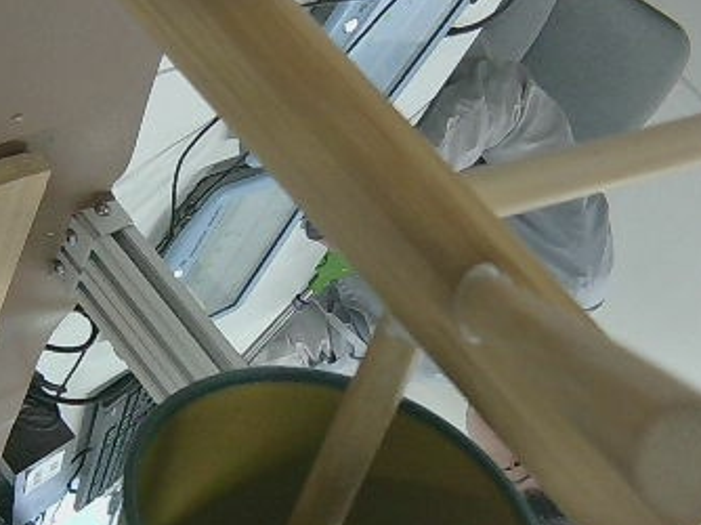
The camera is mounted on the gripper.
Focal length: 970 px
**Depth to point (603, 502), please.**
Approximately 14.9 centimeters.

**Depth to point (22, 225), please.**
Approximately 52.3 centimeters.

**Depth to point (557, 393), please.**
Approximately 14.3 centimeters.

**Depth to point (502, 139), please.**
Approximately 145.4 centimeters.

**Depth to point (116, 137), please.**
Approximately 55.3 centimeters.

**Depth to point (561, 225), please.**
Approximately 144.9 centimeters.

